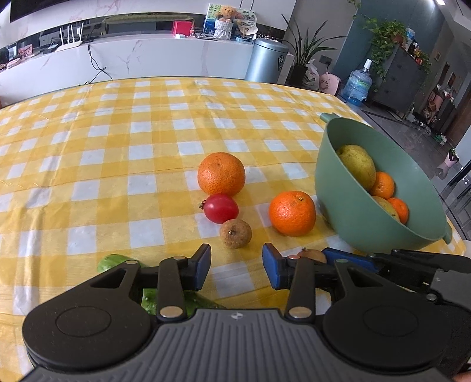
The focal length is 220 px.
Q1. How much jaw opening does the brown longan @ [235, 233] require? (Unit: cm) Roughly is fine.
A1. 3 cm

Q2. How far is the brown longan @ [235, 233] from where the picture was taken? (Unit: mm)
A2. 178 mm

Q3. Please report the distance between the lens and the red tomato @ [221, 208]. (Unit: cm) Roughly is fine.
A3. 19 cm

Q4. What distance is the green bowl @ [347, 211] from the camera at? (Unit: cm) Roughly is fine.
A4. 18 cm

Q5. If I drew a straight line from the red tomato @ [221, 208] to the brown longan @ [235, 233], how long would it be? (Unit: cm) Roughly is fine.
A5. 3 cm

